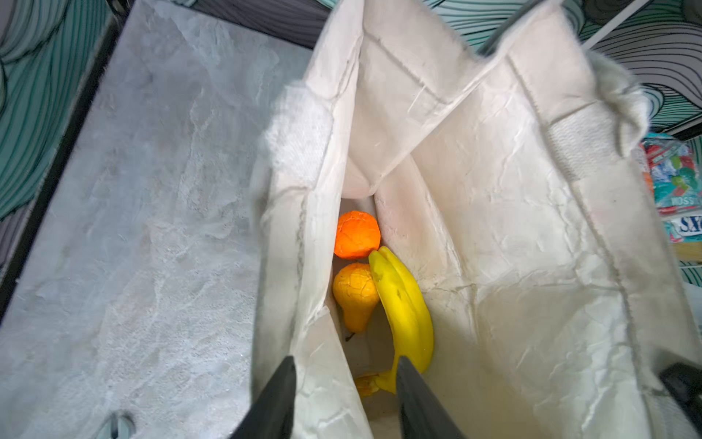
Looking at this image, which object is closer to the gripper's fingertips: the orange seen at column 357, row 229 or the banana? banana
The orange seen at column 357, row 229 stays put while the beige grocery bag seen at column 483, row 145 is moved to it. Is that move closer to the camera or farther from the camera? farther
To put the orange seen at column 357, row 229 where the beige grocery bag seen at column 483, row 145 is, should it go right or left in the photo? right
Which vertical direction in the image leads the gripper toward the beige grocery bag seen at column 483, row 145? up
